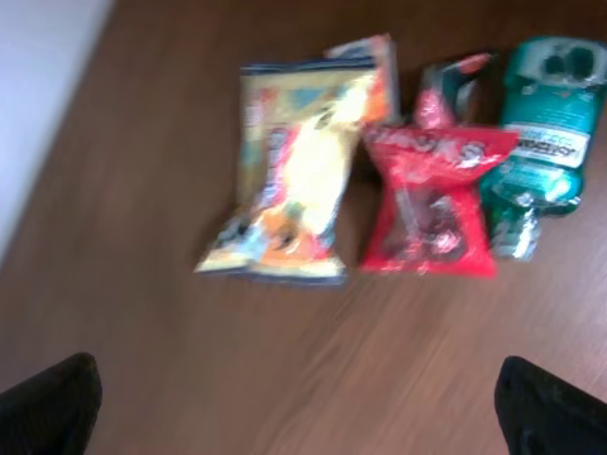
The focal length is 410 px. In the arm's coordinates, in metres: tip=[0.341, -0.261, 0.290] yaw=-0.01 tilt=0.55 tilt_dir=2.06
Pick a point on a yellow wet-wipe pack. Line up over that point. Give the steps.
Yellow wet-wipe pack: at (306, 96)
Going straight down, the gripper lands at: (389, 279)
Offset right in the image: about -0.074 m
Offset up in the image: about 0.172 m
Image right, in the arm's axes = (cos(yaw), sin(yaw)) = (cos(-0.01), sin(-0.01)) = (1.000, -0.010)
Image up, in the arm's axes = (-sin(yaw), cos(yaw)) = (0.010, 1.000)
Move = offset right * image right + offset up * image up = -0.074 * (1.000, -0.010) + 0.172 * (0.010, 1.000) = (-0.072, 0.173) m
Target = tip + move = (0.341, -0.261) + (-0.072, 0.173) = (0.269, -0.088) m
Distance to move = sqrt((-0.072)^2 + 0.173^2) = 0.187 m
Lined up already (within 0.02 m)? 0.187 >= 0.02, so no
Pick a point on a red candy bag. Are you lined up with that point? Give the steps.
Red candy bag: at (433, 162)
Going straight down, the gripper lands at: (389, 279)
Offset right in the image: about 0.038 m
Offset up in the image: about 0.099 m
Image right, in the arm's axes = (cos(yaw), sin(yaw)) = (cos(-0.01), sin(-0.01)) = (1.000, -0.010)
Image up, in the arm's axes = (-sin(yaw), cos(yaw)) = (0.010, 1.000)
Move = offset right * image right + offset up * image up = 0.038 * (1.000, -0.010) + 0.099 * (0.010, 1.000) = (0.039, 0.099) m
Target = tip + move = (0.341, -0.261) + (0.039, 0.099) = (0.380, -0.162) m
Distance to move = sqrt(0.039^2 + 0.099^2) = 0.106 m
Lined up (within 0.02 m)? 0.106 >= 0.02, so no
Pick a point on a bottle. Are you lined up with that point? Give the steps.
Bottle: at (562, 73)
Going straight down, the gripper lands at: (389, 279)
Offset right in the image: about 0.135 m
Offset up in the image: about 0.165 m
Image right, in the arm's axes = (cos(yaw), sin(yaw)) = (cos(-0.01), sin(-0.01)) = (1.000, -0.010)
Image up, in the arm's axes = (-sin(yaw), cos(yaw)) = (0.010, 1.000)
Move = offset right * image right + offset up * image up = 0.135 * (1.000, -0.010) + 0.165 * (0.010, 1.000) = (0.137, 0.164) m
Target = tip + move = (0.341, -0.261) + (0.137, 0.164) = (0.478, -0.097) m
Distance to move = sqrt(0.137^2 + 0.164^2) = 0.214 m
Lined up (within 0.02 m)? 0.214 >= 0.02, so no
